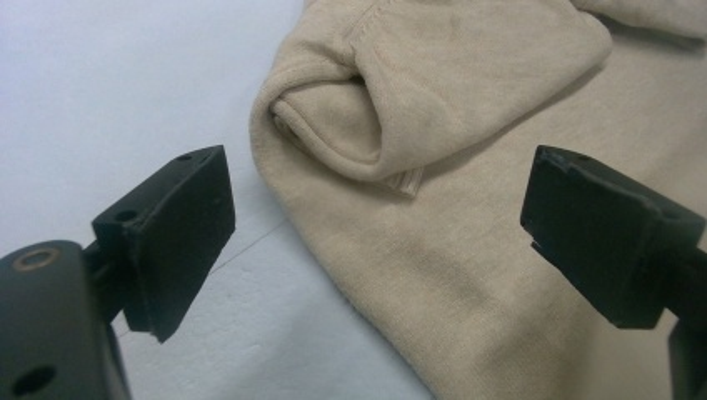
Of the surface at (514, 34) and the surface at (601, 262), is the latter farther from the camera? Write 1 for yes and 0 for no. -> 0
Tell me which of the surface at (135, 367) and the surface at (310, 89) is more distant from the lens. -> The surface at (310, 89).
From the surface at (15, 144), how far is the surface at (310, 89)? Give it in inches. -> 6.6 inches.
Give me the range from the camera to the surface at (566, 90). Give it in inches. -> 7.8 inches.
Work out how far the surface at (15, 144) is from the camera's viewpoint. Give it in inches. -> 7.6 inches.
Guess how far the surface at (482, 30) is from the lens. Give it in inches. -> 8.2 inches.
